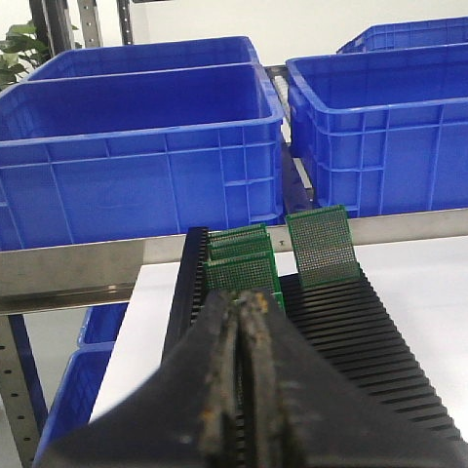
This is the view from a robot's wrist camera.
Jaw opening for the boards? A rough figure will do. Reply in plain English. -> Roughly 6cm.
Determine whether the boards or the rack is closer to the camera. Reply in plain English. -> The rack is closer to the camera.
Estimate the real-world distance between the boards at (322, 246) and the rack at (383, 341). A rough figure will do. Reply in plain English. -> Somewhere around 12cm.
